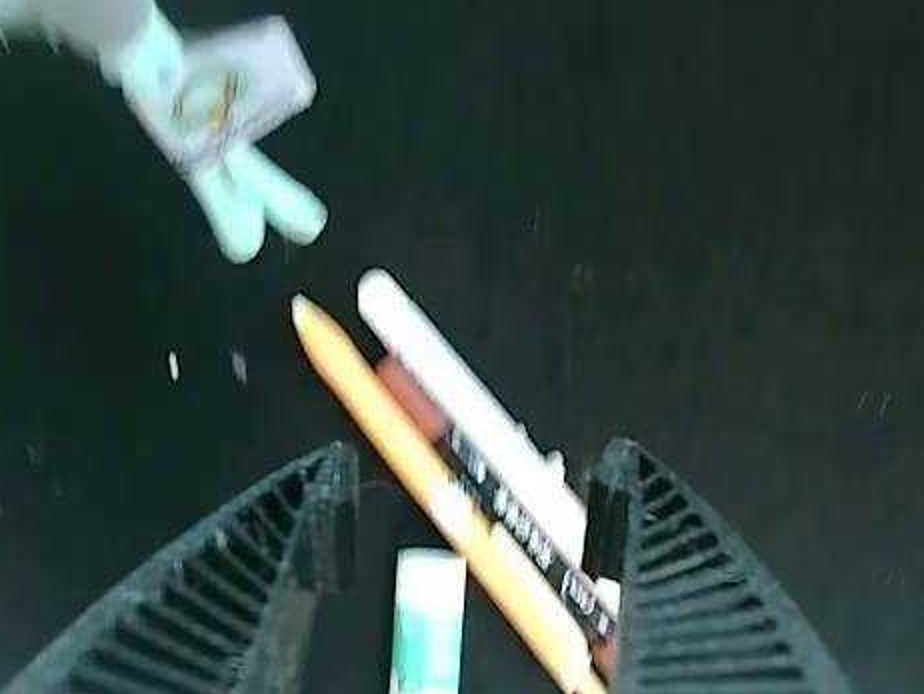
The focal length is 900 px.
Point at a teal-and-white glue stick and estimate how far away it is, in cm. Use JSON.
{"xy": [427, 675], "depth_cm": 26.8}
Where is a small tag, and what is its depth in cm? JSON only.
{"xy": [235, 93], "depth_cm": 30.9}
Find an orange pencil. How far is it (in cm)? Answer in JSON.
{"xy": [423, 475], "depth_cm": 28.1}
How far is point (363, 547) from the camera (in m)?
0.28
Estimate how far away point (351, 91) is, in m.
0.31
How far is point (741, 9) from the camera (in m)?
0.31
